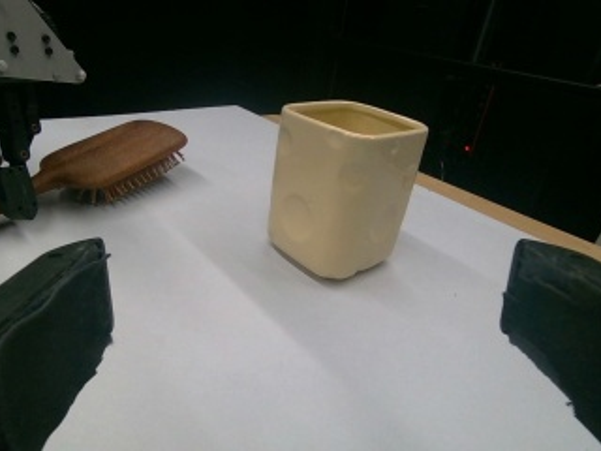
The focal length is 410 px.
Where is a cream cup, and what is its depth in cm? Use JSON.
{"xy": [342, 183], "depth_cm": 25.2}
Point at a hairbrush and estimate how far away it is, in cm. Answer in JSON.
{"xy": [117, 153], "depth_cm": 36.5}
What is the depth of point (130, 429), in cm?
18.2
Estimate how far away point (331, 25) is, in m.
1.440
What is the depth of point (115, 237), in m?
0.320
